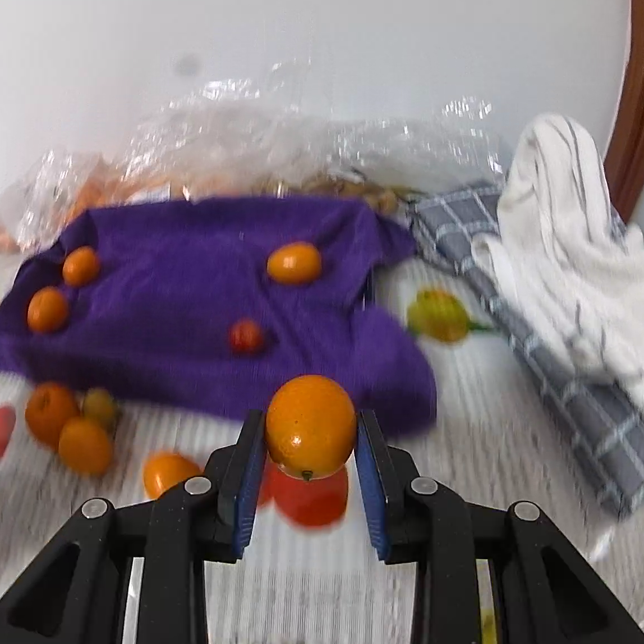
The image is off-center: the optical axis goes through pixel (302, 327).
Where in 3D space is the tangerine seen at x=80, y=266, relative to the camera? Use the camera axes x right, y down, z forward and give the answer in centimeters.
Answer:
(-21.8, -6.4, 27.1)
